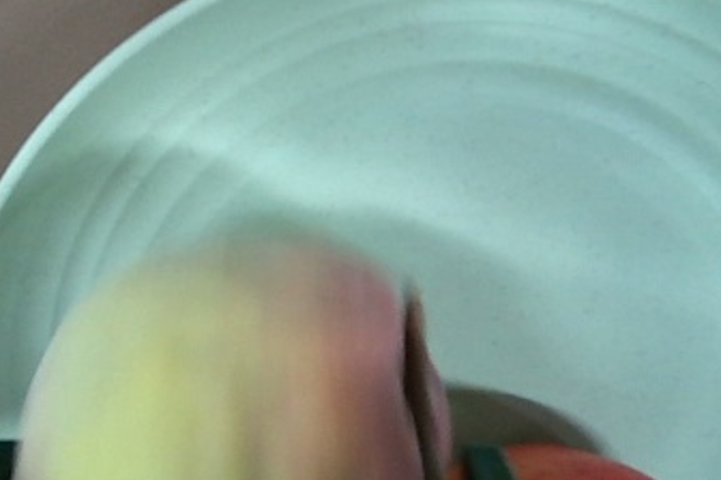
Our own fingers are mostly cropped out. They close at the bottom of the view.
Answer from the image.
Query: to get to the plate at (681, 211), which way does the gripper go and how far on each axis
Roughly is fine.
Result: 94 millimetres right, 48 millimetres up and 25 millimetres forward.
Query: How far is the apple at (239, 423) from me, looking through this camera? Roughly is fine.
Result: 111 millimetres.
